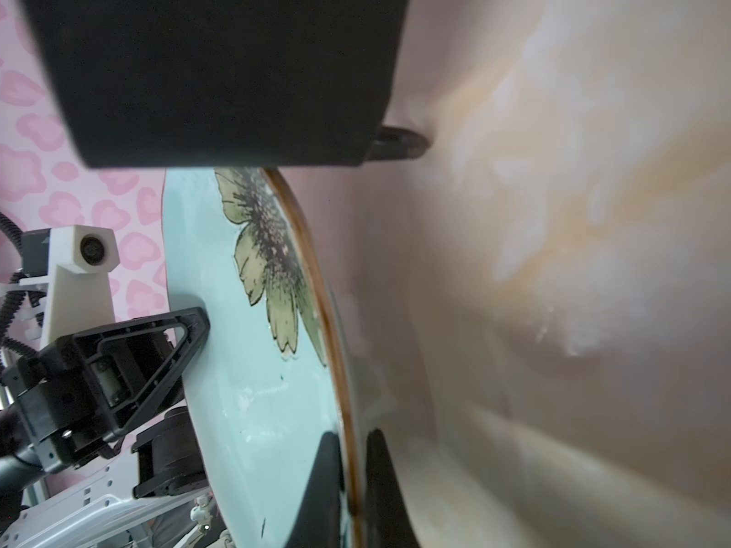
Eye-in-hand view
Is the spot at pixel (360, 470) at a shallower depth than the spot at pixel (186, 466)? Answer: yes
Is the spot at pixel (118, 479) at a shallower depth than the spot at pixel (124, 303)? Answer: yes
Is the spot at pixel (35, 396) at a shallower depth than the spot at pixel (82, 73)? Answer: no
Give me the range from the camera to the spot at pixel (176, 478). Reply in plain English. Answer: The depth at the spot at pixel (176, 478) is 0.329m.
